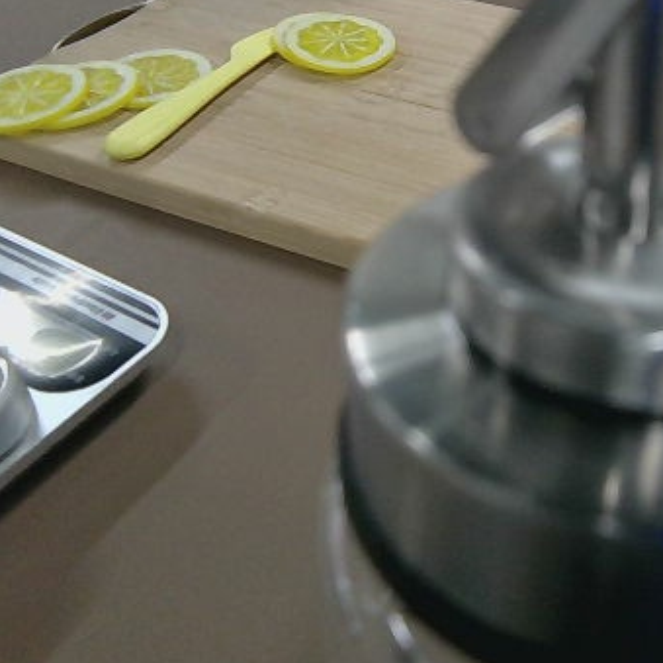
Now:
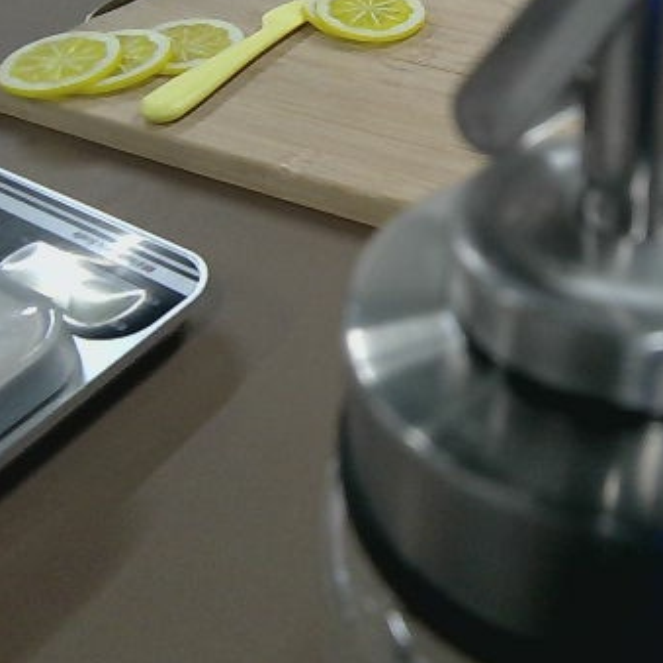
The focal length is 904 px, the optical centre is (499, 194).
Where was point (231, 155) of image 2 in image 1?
[196, 194]
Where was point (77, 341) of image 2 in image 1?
[32, 393]
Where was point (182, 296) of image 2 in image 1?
[142, 344]
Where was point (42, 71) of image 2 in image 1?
[5, 106]
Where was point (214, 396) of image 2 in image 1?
[173, 447]
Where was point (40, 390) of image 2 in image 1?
out of view
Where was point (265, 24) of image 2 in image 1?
[233, 55]
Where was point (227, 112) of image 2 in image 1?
[193, 148]
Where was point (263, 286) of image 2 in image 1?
[225, 330]
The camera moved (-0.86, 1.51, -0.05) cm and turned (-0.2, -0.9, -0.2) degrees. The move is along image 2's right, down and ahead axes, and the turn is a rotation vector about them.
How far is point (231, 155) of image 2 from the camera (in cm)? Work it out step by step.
Same point in image 1: (196, 194)
Lens distortion: small
With the camera's turn undone = (196, 194) rotated by (0.2, 0.9, 0.2) degrees = (212, 190)
Shift in y = 190 − 155 = 35 px
Pixels from centre = 190 − 194 = -4 px
Depth = (focal length × move down − pixels from centre × move ahead) ÷ shift = (904 × 1.51 − (-4) × (-0.05)) ÷ 35 = (1365.04 − 0.2) ÷ 35 = 1364.84 ÷ 35 = 39.0 cm
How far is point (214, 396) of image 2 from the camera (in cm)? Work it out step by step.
Same point in image 1: (173, 447)
Lens distortion: small
With the camera's turn undone = (173, 447) rotated by (0.2, 0.9, 0.2) degrees = (188, 441)
Shift in y = 441 − 396 = 45 px
Pixels from centre = 441 − 194 = 247 px
Depth = (focal length × move down − pixels from centre × move ahead) ÷ shift = (904 × 1.51 − 247 × (-0.05)) ÷ 45 = (1365.04 − (-12.35)) ÷ 45 = 1377.39 ÷ 45 = 30.6 cm
